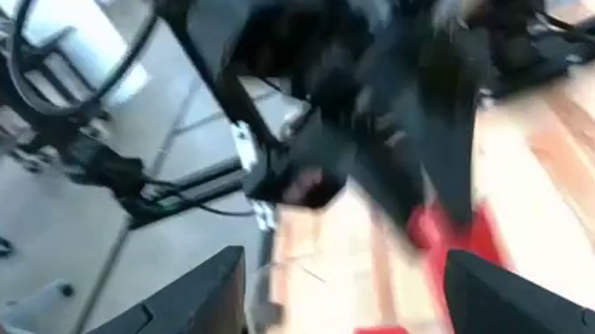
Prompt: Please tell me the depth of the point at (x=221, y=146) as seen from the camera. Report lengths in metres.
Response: Roughly 2.998 metres.

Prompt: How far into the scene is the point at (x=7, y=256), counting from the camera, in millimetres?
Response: Maybe 3147 millimetres.

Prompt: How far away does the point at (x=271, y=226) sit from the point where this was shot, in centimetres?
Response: I'd estimate 61.9 centimetres.

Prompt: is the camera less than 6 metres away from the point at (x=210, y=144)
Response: Yes

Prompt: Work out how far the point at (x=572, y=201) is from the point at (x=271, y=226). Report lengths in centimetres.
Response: Just about 35.3 centimetres.

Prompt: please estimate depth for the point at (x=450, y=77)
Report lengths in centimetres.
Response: I'd estimate 18.6 centimetres.

